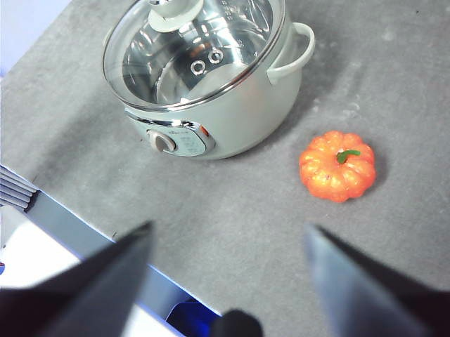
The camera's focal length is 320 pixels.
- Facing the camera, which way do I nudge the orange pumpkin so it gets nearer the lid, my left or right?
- Right
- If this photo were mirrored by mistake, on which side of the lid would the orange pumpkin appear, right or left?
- Left
